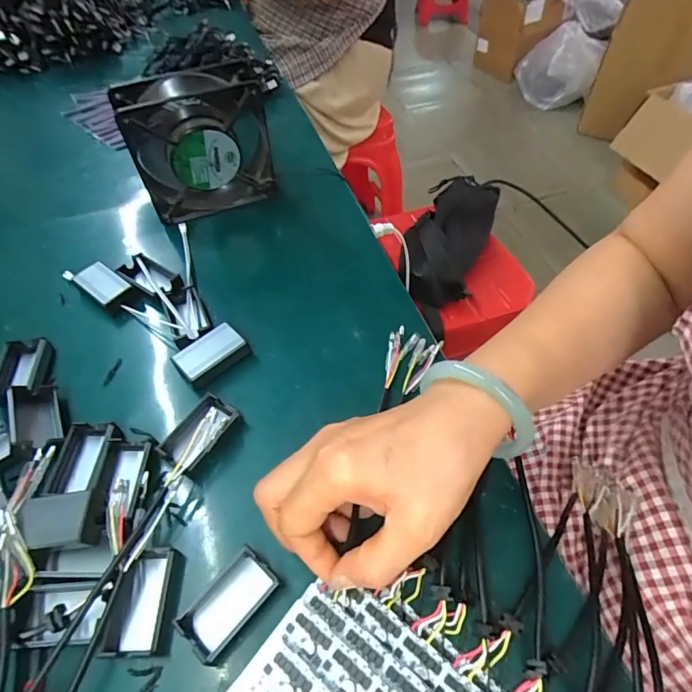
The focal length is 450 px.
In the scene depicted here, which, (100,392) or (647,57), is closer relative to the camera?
(100,392)

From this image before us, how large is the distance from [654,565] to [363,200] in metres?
1.453

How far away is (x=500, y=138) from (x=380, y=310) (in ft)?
6.080

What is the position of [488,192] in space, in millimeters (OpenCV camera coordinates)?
(240, -258, 761)

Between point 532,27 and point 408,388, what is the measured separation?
233.5cm

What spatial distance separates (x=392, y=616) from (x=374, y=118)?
1096 mm

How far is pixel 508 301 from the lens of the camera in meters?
0.677

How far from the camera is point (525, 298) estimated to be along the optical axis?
2.214 ft

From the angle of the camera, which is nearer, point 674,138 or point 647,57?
point 674,138

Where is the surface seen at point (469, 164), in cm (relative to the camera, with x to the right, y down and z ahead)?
(49.9, -73.5, 183.5)

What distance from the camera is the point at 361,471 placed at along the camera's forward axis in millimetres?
212

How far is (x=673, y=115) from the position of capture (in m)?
1.431

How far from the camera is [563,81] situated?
188.7cm

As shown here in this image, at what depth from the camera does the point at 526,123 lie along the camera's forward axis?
6.397 ft

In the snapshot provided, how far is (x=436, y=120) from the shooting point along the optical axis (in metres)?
2.082

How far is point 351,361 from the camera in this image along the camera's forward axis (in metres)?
0.345

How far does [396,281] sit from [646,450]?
241 mm

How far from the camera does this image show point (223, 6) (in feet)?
2.590

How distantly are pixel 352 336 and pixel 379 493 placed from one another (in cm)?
16.6

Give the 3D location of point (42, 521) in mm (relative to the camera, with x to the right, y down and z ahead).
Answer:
(-172, 100, 256)

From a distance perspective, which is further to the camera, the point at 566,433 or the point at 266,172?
the point at 266,172

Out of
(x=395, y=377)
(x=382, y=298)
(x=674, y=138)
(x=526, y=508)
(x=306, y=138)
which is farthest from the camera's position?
(x=674, y=138)

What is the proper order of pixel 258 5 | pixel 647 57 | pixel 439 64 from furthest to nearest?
pixel 439 64 > pixel 647 57 > pixel 258 5
